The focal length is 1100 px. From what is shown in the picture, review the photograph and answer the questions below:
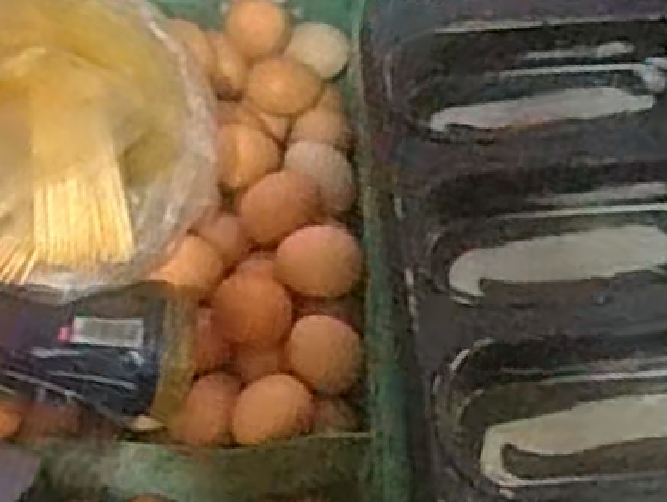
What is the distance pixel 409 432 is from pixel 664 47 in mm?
274

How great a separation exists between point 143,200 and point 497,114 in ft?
0.700

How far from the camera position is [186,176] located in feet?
1.896

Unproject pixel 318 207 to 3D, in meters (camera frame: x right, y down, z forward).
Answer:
(-0.009, -0.028, 0.688)

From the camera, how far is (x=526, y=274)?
23.85 inches

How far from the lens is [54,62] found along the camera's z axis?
652 mm

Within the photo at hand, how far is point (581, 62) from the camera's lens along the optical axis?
0.651 meters

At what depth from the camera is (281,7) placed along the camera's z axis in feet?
2.452

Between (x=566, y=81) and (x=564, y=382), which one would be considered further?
(x=566, y=81)

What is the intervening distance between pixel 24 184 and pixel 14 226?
3.0cm

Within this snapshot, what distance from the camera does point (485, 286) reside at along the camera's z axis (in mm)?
598

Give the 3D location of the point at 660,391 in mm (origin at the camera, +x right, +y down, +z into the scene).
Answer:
(168, 71, 571)

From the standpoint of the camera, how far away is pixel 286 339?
0.644 m

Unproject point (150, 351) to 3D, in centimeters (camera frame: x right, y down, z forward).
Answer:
(-9.6, 5.2, 58.1)

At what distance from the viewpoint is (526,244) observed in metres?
0.611

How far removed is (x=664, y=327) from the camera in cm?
56.3

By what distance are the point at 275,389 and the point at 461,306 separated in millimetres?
129

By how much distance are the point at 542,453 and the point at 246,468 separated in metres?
0.215
